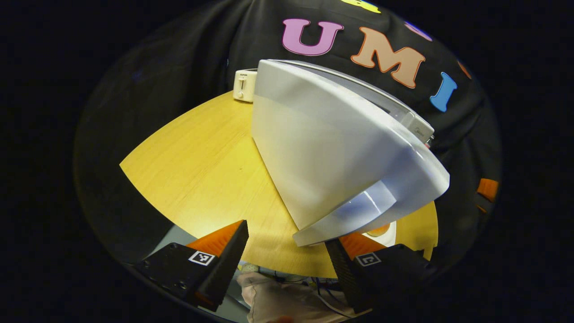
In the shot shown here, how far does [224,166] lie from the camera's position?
0.33 metres

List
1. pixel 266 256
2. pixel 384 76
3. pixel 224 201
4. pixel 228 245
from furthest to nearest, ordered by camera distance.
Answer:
1. pixel 384 76
2. pixel 224 201
3. pixel 266 256
4. pixel 228 245

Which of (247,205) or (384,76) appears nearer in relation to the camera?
(247,205)

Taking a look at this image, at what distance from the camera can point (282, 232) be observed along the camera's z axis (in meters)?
0.25

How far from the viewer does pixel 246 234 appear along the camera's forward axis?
13.5cm

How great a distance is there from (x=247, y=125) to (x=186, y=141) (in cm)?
21.5

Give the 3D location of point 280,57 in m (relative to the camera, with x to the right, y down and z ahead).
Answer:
(-0.035, -0.670, 0.591)

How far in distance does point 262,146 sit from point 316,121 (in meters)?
0.20

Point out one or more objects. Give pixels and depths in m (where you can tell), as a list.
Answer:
- toaster (244, 85): 0.503 m
- door handle (345, 217)

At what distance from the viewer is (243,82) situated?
49.3 centimetres

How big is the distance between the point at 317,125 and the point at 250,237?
238 millimetres

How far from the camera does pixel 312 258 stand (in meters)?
0.21

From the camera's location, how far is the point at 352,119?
0.09 m

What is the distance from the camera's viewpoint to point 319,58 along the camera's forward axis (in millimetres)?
536

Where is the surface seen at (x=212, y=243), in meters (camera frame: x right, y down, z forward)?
(-0.060, 0.073, 0.087)

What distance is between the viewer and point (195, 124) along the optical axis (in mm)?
411

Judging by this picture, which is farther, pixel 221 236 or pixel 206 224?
pixel 206 224

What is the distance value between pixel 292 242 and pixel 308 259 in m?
0.05
